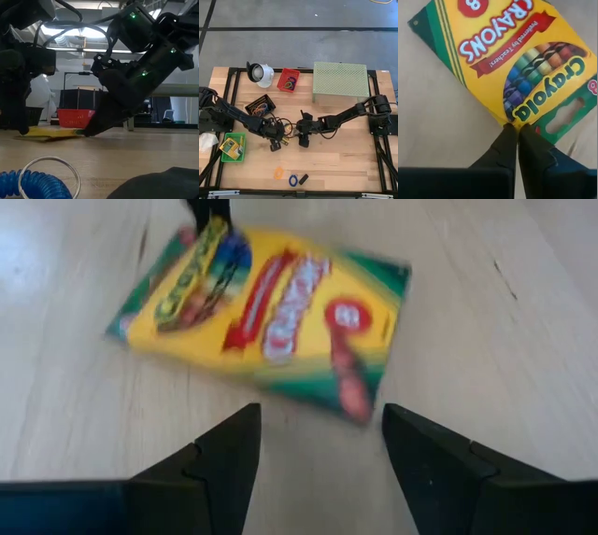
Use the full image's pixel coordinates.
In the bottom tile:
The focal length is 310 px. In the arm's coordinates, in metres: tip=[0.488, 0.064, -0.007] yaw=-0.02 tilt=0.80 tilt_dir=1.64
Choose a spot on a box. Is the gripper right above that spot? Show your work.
Box: pixel (272, 311)
Going straight down, the gripper lands at: (327, 417)
Gap right in the picture ≈ -0.019 m
Gap up in the picture ≈ 0.036 m
Picture right, in the arm's axes = (cos(yaw), sin(yaw)) = (cos(-0.02), sin(-0.02)) = (1.000, -0.020)
Picture up, in the arm's axes = (-sin(yaw), cos(yaw)) = (0.020, 1.000)
Move = gap right × picture right + gap up × picture up = -0.019 × (1.000, -0.020) + 0.036 × (0.020, 1.000) = (-0.018, 0.036) m
New position = tip + move = (0.488, 0.064) + (-0.018, 0.036) = (0.470, 0.100) m
Distance to move = √((-0.018)² + 0.036²) = 0.040 m
Lined up (within 0.02 m)? 0.040 ≥ 0.02, so no
